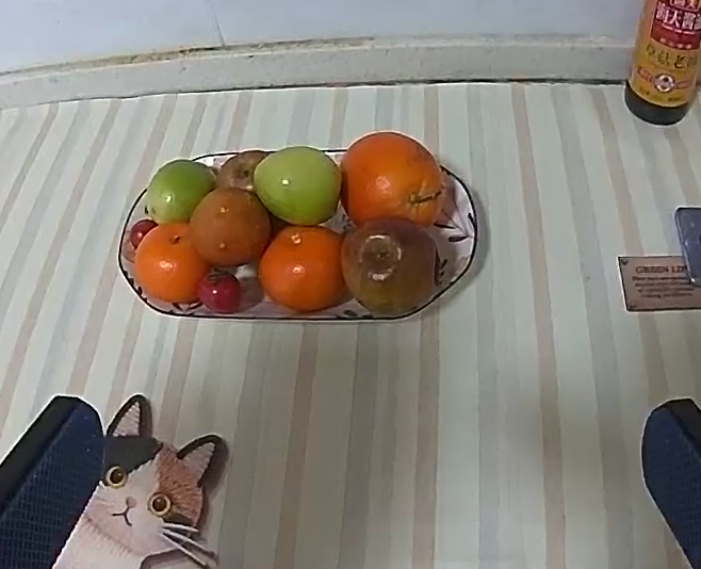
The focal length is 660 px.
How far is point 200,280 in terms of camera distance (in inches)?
17.94

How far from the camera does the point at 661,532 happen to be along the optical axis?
370 mm

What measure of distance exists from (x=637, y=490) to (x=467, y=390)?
0.445ft

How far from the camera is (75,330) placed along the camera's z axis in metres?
0.500

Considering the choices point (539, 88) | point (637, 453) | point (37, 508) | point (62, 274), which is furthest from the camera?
point (539, 88)

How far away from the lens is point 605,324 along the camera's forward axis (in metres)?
0.455

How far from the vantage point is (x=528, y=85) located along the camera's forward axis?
59.3cm

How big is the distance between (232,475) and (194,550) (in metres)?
0.058

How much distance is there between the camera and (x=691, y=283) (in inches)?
18.19

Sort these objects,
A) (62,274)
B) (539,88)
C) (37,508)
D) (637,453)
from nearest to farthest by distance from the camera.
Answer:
(37,508) → (637,453) → (62,274) → (539,88)

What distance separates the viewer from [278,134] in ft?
1.945

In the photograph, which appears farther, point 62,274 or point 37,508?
point 62,274

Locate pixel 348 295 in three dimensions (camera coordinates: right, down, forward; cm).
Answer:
(-0.1, 0.8, 47.2)

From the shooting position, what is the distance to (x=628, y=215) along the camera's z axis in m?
0.503

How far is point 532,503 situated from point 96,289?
0.372 m

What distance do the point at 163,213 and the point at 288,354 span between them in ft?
0.470

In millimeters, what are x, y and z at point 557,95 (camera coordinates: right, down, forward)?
(195, -176, 584)

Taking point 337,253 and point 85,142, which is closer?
point 337,253

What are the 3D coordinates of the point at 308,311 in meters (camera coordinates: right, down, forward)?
(-0.029, 0.019, 0.460)

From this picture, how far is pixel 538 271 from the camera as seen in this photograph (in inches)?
19.09

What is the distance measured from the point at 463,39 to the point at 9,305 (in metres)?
0.475

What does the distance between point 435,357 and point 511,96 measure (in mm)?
276
